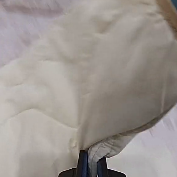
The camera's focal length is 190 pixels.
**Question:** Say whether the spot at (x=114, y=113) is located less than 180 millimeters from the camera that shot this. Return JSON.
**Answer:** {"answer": true}

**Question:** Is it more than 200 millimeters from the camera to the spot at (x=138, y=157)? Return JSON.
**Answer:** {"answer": true}

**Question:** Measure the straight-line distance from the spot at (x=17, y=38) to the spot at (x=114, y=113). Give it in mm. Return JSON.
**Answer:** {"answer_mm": 834}

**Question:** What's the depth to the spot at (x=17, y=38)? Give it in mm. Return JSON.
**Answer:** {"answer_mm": 822}

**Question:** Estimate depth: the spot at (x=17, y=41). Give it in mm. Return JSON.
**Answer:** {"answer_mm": 796}

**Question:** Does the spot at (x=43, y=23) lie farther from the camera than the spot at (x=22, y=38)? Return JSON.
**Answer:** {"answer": true}

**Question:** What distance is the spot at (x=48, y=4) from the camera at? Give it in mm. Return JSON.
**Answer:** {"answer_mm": 1220}

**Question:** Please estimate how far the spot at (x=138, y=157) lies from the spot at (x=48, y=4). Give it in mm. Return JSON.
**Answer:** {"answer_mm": 1157}

